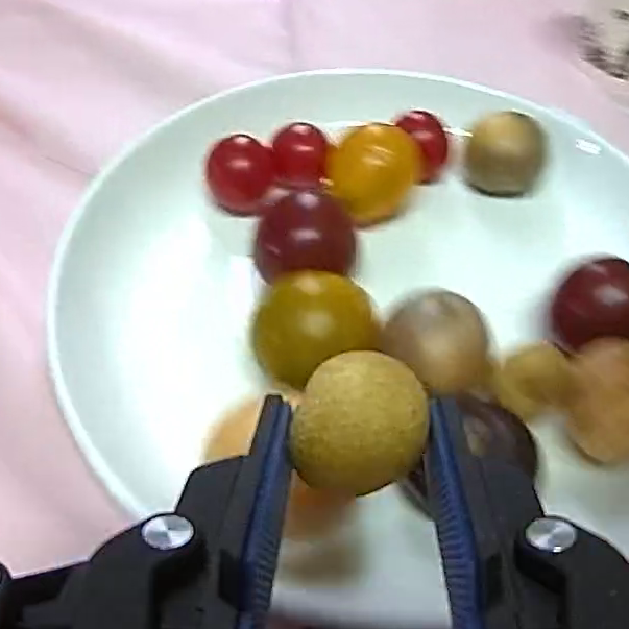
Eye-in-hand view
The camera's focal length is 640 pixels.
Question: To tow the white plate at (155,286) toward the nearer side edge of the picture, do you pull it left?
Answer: yes

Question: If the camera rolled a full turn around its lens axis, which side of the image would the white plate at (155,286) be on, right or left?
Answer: left

